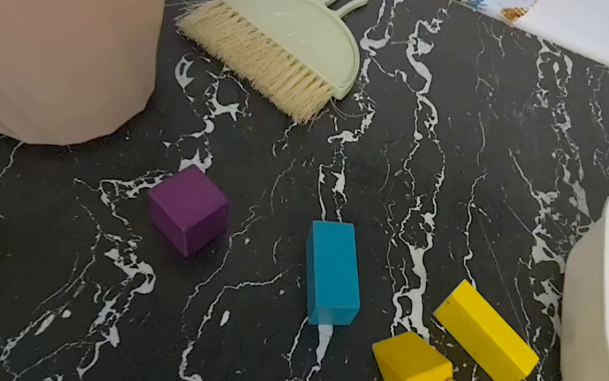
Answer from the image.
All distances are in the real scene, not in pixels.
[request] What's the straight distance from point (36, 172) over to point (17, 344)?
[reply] 9.2 cm.
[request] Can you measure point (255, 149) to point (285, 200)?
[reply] 4.0 cm.
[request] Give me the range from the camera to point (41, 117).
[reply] 28.4 cm.
